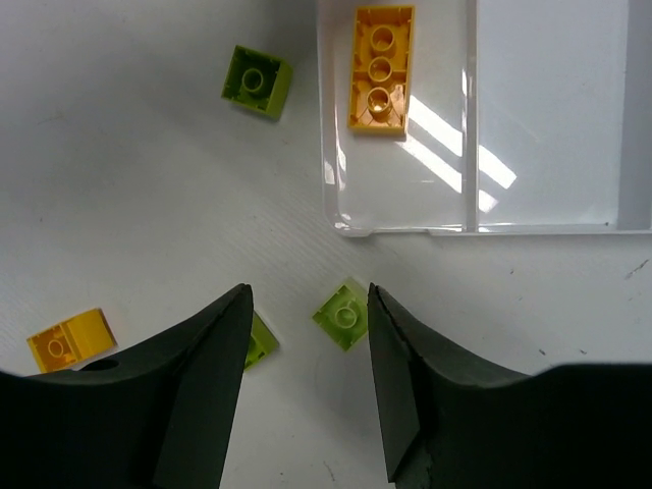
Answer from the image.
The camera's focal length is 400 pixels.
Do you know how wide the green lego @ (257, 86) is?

0.036 m

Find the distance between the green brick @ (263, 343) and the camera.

0.256 m

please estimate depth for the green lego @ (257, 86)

0.245 m

